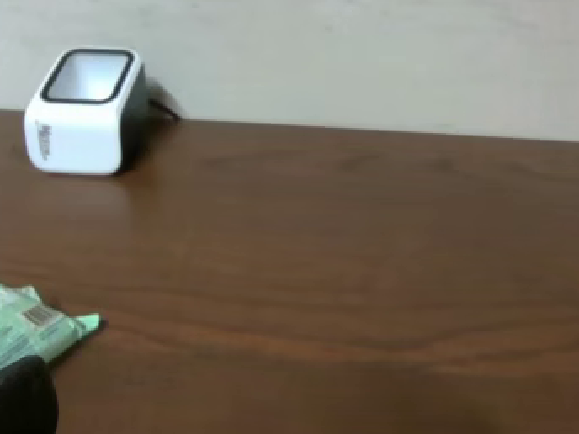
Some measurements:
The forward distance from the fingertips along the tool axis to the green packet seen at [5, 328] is 17 cm.
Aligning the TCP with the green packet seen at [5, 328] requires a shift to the left.
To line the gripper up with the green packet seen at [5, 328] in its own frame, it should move 17 cm to the left and 11 cm down.
